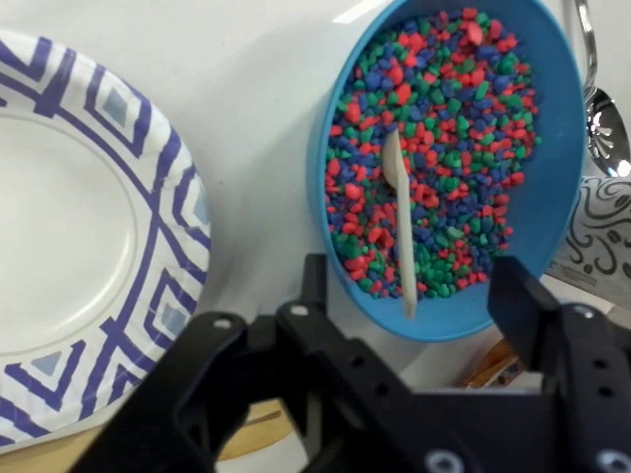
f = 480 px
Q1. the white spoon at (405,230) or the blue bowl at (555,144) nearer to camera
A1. The white spoon.

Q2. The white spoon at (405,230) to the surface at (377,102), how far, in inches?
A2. 2.5 in.

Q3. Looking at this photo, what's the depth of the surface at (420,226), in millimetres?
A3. 273 mm.

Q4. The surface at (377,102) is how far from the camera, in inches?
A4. 8.8 in.

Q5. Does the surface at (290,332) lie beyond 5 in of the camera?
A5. No.

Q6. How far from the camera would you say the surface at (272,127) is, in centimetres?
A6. 24.5 cm.

